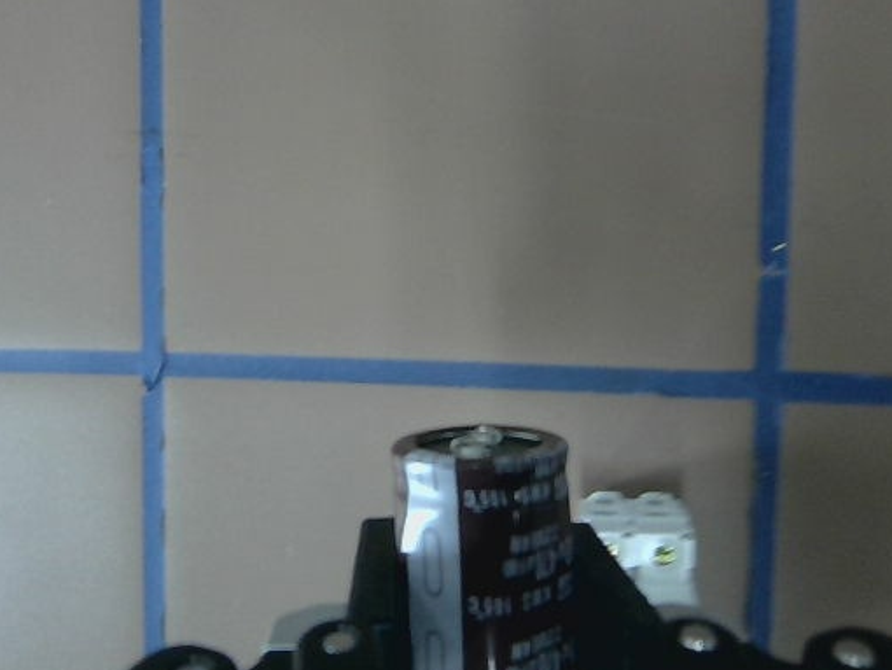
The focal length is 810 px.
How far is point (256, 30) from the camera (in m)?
0.319
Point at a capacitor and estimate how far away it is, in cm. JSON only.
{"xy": [483, 513], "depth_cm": 12.6}
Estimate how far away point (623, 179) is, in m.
0.293
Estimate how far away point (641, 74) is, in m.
0.291
